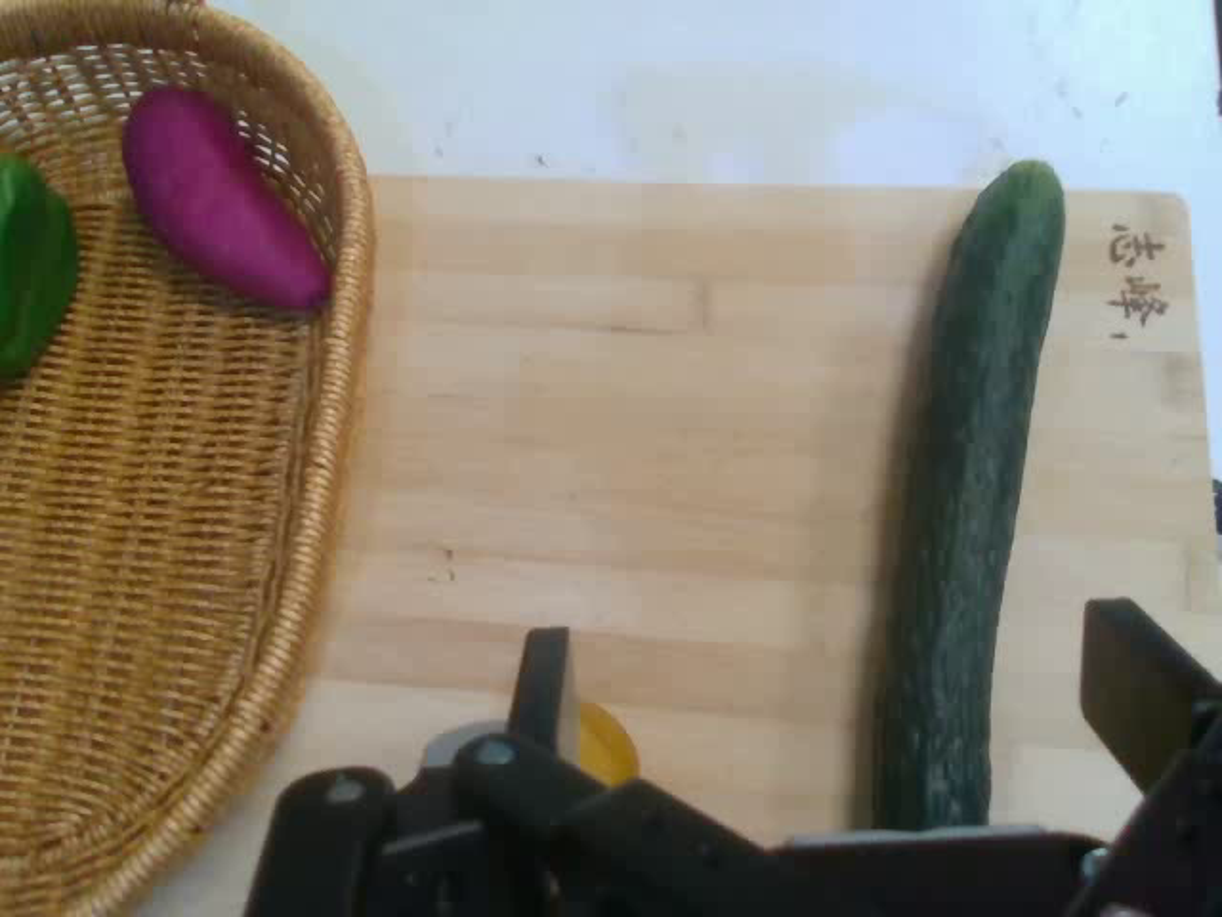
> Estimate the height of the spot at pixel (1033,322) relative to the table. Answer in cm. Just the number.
3.2
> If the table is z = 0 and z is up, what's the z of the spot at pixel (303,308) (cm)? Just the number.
1.7
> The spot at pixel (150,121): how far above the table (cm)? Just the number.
5.0
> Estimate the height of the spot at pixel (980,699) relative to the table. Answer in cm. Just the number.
2.4
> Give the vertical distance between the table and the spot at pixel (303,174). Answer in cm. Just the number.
2.8
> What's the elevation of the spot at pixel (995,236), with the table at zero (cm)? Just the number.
3.6
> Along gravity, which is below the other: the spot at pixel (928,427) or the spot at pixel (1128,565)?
spot at pixel (1128,565)
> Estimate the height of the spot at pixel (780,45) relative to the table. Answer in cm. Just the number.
0.0
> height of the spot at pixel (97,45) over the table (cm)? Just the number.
4.9
